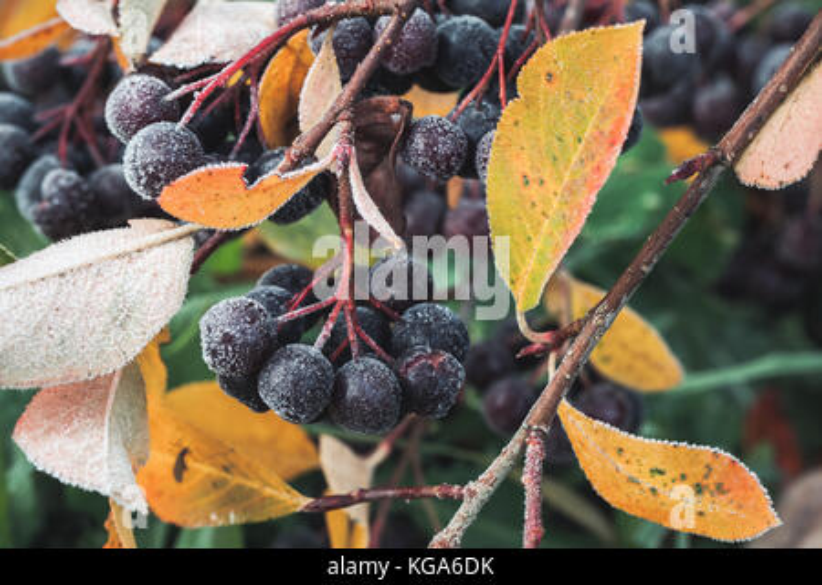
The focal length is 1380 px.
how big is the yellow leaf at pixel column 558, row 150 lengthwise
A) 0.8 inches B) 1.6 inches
B) 1.6 inches
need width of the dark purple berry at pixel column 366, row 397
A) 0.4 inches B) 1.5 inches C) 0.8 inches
A) 0.4 inches
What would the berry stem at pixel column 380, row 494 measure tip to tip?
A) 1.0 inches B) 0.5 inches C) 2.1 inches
A) 1.0 inches
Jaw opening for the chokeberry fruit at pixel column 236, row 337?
0.4 inches
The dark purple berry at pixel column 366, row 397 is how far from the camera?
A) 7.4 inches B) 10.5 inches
A) 7.4 inches
